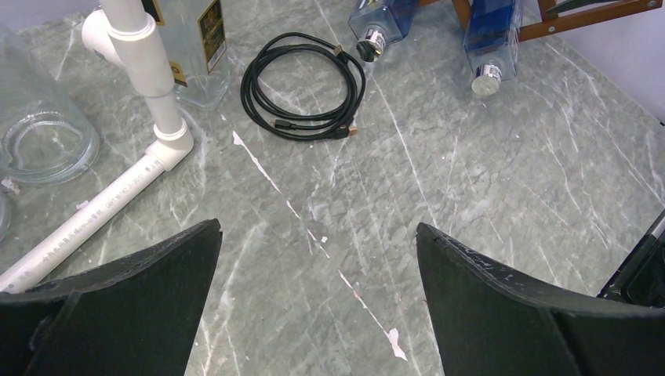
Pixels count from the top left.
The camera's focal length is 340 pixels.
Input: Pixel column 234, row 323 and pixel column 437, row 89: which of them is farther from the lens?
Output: pixel column 437, row 89
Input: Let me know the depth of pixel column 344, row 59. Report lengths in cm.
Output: 49.0 cm
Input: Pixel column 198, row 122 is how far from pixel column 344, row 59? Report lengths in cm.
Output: 22.3 cm
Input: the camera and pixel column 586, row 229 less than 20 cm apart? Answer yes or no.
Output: no
